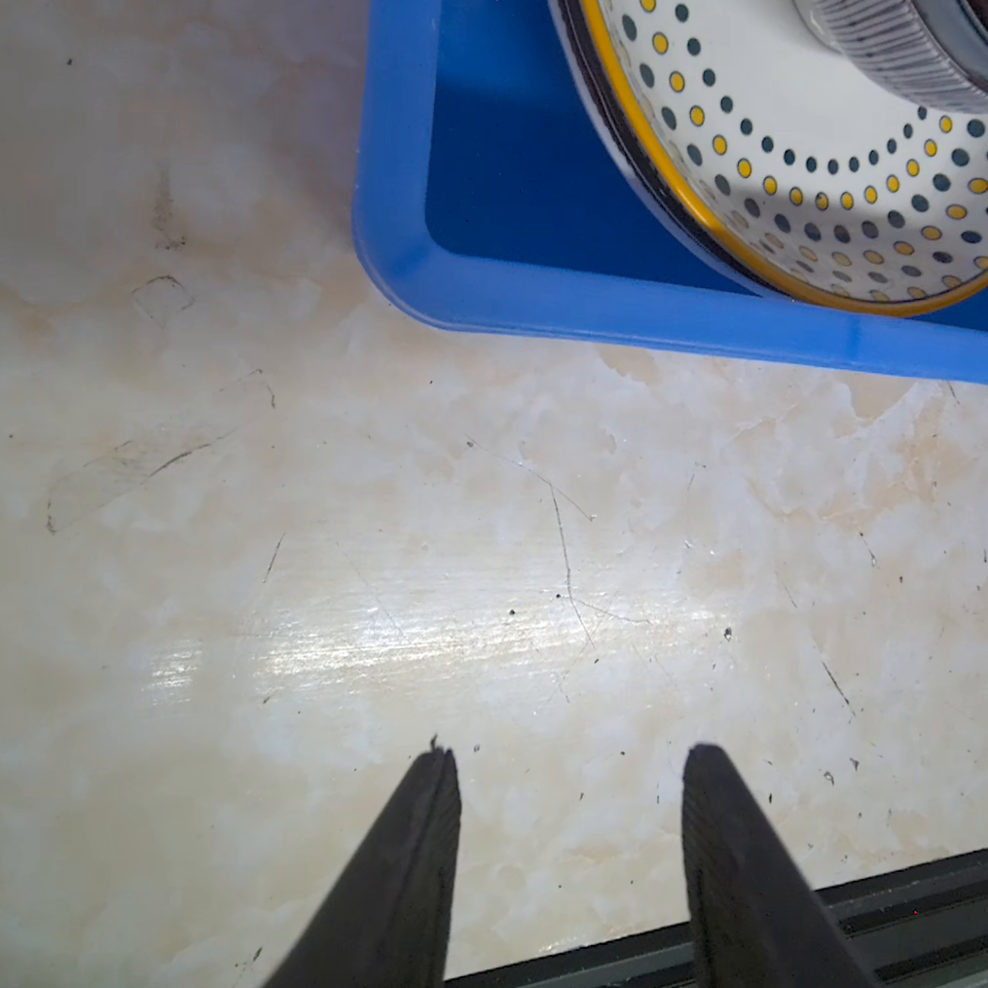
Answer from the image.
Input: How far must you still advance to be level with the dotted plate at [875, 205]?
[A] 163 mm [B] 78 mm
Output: [A]
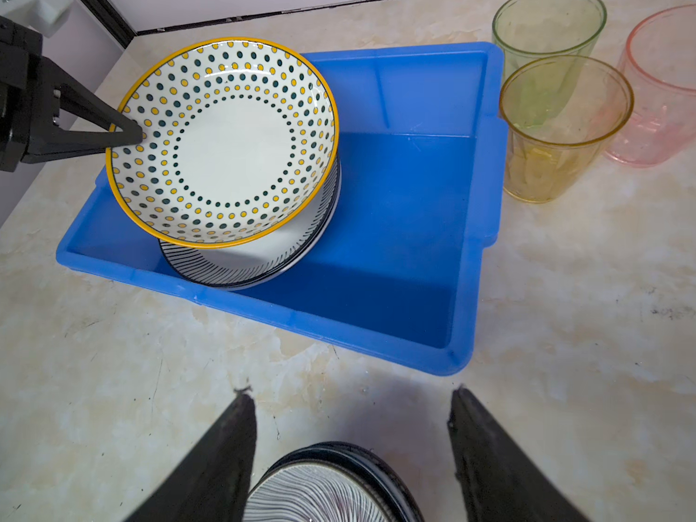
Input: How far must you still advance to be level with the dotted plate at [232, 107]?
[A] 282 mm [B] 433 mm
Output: [A]
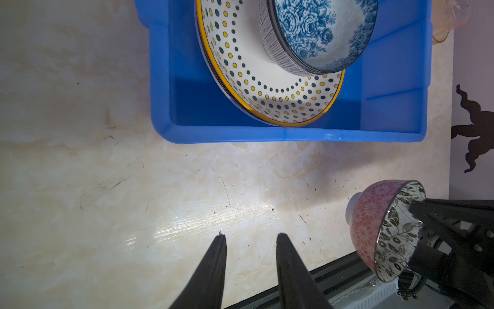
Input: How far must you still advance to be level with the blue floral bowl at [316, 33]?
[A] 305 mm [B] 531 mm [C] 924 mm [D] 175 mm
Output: [D]
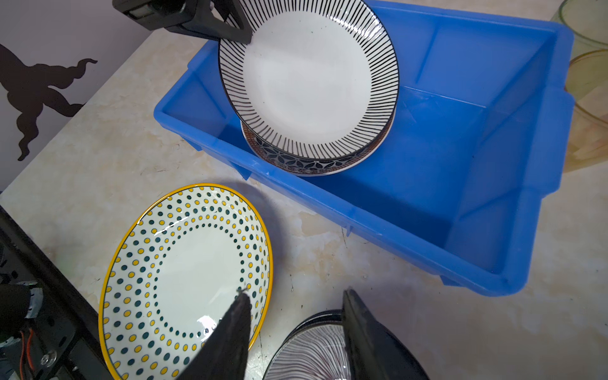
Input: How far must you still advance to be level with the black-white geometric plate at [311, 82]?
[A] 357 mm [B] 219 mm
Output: [B]
